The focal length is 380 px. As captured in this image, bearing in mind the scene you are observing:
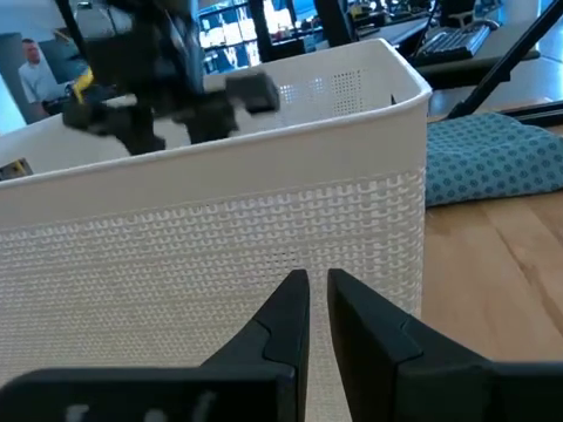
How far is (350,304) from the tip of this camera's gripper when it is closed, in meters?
0.03

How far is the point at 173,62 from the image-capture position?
0.29 meters

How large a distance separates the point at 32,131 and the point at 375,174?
15.51 inches

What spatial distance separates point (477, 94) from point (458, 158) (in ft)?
0.82

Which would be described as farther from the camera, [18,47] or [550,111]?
[18,47]

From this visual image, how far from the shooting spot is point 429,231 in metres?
0.44

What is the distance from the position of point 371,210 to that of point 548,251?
0.31m

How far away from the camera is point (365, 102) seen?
0.39 m

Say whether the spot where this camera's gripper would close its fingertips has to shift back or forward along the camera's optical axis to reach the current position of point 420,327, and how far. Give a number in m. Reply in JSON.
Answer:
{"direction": "back", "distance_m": 0.040}

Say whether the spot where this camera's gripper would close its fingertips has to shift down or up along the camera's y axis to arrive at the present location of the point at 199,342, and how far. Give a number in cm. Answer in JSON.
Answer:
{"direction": "down", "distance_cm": 5.0}

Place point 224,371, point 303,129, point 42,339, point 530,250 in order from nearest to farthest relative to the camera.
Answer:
1. point 224,371
2. point 303,129
3. point 42,339
4. point 530,250

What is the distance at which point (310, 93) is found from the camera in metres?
0.40

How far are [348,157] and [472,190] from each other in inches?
15.24

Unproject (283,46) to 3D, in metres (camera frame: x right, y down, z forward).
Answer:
(0.005, -0.524, 1.208)

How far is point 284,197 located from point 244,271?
0.04m

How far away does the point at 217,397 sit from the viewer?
0.115ft

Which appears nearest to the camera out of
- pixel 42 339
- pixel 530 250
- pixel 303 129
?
pixel 303 129

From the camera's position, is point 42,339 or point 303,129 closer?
point 303,129

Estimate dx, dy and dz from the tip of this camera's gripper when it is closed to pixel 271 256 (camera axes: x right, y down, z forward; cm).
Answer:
(-1.4, -0.1, 5.5)

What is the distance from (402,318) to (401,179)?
0.260 ft

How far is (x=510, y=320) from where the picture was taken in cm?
30.6

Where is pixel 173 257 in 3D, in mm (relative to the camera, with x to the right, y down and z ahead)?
(-49, 21, 172)

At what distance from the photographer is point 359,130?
0.13 meters

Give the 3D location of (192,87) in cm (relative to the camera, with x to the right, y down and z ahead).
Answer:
(-7.5, -10.4, 31.8)

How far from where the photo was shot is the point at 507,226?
1.360 feet

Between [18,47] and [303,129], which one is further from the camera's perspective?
[18,47]

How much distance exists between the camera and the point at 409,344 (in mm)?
63
